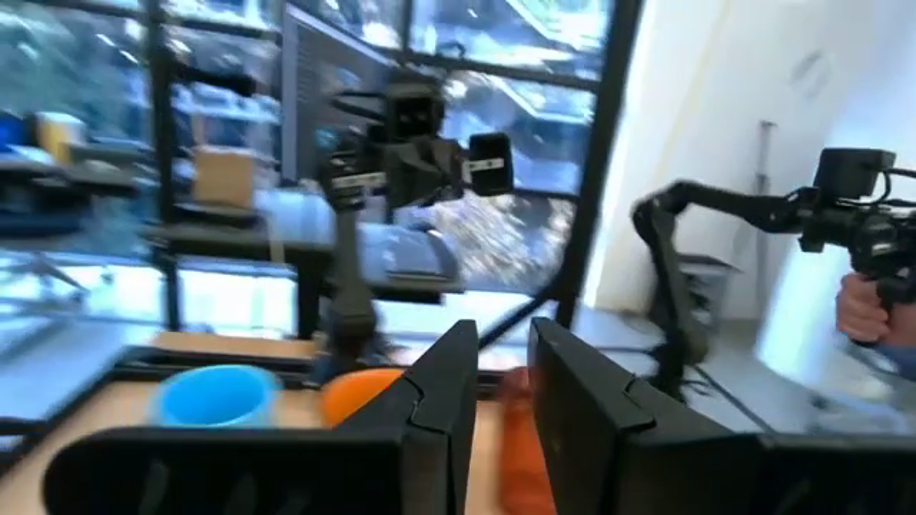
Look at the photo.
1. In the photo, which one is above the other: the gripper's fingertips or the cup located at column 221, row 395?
the gripper's fingertips
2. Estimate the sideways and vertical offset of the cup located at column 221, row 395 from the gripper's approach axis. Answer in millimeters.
221 mm to the left; 191 mm down
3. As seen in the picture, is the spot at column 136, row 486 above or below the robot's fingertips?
below
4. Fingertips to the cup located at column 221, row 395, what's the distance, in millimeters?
378 mm
